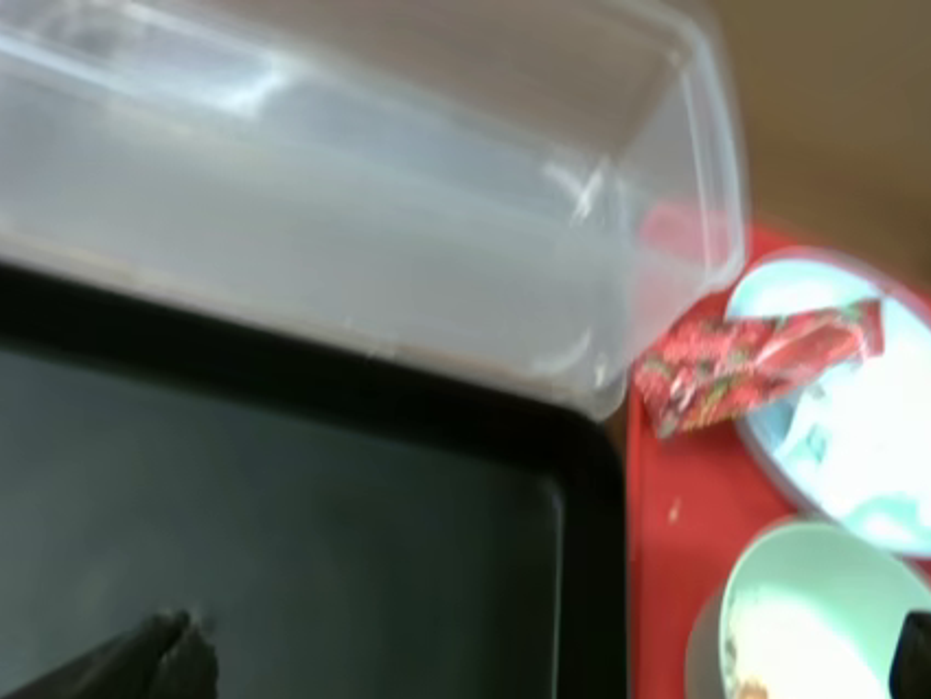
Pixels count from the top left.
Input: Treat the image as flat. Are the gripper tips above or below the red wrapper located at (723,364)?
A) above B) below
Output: B)
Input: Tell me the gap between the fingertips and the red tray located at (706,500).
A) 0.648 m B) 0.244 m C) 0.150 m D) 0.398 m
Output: B)
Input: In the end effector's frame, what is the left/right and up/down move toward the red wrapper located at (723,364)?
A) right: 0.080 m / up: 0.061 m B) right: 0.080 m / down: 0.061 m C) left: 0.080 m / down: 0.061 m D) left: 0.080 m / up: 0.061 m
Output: B)
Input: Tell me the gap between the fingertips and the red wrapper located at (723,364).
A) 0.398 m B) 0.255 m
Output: B)
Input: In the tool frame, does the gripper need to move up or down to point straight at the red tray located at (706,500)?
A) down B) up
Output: A)
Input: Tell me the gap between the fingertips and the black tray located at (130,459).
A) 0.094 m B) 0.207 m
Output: B)
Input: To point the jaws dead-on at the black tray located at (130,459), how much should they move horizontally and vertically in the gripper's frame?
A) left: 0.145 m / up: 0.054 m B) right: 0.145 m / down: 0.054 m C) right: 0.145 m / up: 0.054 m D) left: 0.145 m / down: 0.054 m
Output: D)
